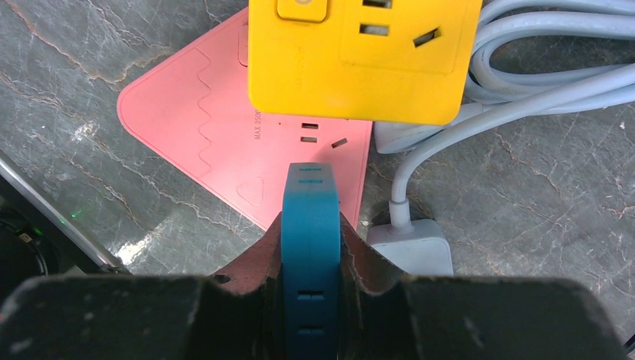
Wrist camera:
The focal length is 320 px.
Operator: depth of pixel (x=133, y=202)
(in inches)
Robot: about 8.6 in
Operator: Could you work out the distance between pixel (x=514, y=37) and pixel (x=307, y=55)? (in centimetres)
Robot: about 12.0 cm
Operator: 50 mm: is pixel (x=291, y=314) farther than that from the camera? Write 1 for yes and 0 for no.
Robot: 1
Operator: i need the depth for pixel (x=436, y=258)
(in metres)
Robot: about 0.165 m
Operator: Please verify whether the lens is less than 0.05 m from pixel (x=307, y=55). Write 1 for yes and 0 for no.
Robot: 0
